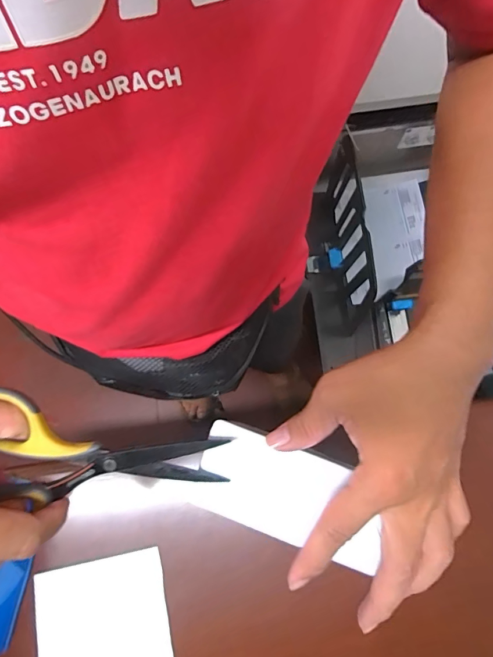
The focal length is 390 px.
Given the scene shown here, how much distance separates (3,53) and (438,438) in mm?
264

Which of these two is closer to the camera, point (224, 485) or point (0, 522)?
point (0, 522)

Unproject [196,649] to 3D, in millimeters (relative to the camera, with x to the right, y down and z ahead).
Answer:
(-56, 357, 435)

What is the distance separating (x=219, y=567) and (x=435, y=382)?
1.275ft

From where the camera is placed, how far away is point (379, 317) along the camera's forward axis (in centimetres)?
89.9

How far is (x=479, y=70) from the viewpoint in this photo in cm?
24.1

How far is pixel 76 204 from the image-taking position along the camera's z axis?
7.95 inches

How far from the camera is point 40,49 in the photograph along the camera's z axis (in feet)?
0.44

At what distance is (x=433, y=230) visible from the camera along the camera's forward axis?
0.833 feet

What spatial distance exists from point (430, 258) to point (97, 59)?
21.0 cm

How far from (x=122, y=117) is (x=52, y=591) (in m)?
0.49

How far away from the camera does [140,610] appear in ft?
1.41

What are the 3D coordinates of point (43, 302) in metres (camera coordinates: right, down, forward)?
(-0.139, -0.018, 0.268)

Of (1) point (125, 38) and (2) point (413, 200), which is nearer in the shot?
(1) point (125, 38)

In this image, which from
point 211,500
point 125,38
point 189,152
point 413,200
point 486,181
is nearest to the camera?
point 125,38

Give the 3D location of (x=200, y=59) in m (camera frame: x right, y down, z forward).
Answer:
(-0.018, -0.104, 0.151)

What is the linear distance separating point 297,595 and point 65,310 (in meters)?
0.45

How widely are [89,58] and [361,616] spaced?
0.32 metres

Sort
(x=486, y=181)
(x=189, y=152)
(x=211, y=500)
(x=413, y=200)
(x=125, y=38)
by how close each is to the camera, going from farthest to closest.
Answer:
(x=413, y=200) → (x=211, y=500) → (x=486, y=181) → (x=189, y=152) → (x=125, y=38)

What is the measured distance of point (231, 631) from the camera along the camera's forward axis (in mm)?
460

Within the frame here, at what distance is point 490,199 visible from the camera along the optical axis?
22.7 centimetres

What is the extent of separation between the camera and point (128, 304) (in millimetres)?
272
